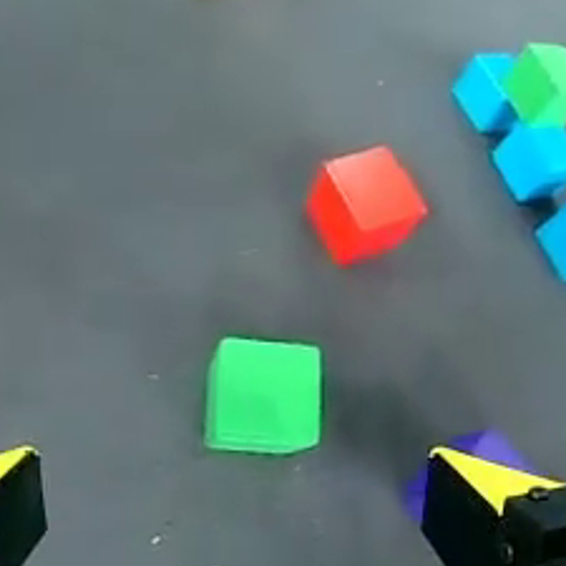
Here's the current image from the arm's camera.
Is the green cube at (x=262, y=378) more than 0.01 metres in width? (yes/no)
=> yes
Which horizontal direction does the green cube at (x=262, y=378) take toward the red cube at (x=368, y=207) in this image, right or left?
=> right
To get to the red cube at (x=368, y=207), what vertical direction in the photo does the green cube at (x=262, y=378) need to move in?
=> up
